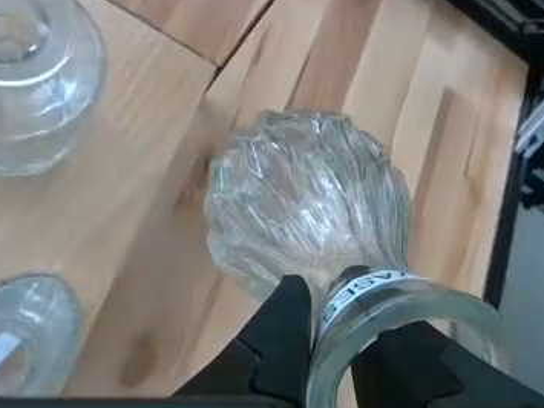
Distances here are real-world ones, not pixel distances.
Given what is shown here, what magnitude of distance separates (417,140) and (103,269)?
288 mm

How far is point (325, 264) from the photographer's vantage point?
0.11m

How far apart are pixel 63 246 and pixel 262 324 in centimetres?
20.5

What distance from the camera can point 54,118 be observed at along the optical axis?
0.20m

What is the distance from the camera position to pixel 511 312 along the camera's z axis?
5.287ft

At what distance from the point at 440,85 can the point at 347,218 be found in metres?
0.38

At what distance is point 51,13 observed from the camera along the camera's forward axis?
0.600 feet

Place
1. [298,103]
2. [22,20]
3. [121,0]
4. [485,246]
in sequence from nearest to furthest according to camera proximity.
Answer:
1. [22,20]
2. [121,0]
3. [298,103]
4. [485,246]

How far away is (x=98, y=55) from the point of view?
0.691 feet

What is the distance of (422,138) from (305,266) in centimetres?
34.9

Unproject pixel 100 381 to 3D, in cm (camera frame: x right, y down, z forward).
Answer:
(-10.0, 10.3, 29.0)

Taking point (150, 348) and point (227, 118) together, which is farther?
point (227, 118)

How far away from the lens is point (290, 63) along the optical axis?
39.2cm

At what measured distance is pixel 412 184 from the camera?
41.8cm

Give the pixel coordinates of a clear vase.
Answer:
(308,218)

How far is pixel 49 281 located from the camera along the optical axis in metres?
0.19

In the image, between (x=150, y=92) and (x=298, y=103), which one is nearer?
(x=150, y=92)

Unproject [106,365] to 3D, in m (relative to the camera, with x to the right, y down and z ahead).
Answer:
(-0.097, 0.095, 0.293)
